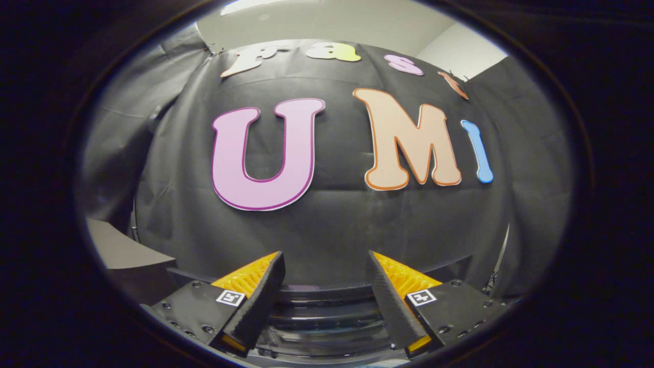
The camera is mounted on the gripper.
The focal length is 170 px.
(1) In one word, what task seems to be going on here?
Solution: Unclear
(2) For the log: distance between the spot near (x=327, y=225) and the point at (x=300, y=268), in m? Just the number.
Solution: 0.122
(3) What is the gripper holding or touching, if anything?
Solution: Nothing, it's empty
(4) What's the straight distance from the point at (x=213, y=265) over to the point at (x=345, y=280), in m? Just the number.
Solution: 0.317
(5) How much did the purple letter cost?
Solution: The photo can't show what the purple letter cost.
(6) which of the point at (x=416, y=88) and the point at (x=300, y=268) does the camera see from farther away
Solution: point at (x=416, y=88)
